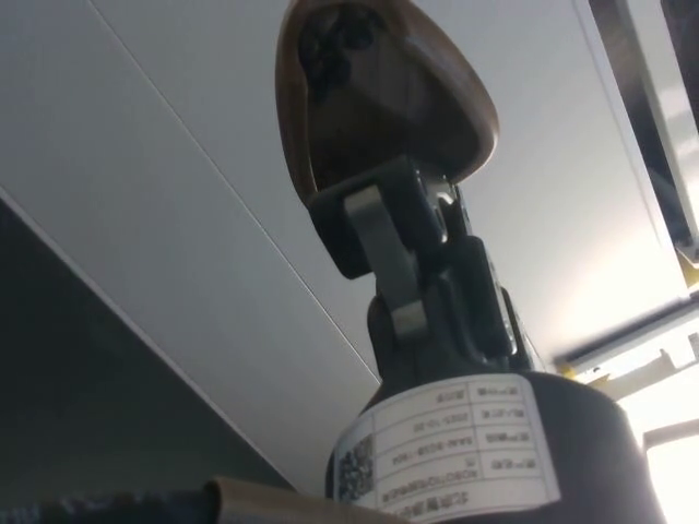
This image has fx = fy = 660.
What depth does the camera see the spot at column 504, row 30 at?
1435 millimetres.
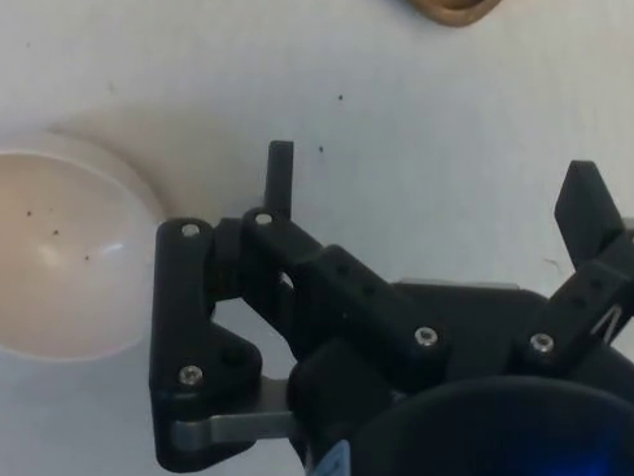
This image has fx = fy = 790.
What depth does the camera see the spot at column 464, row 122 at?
393 millimetres.
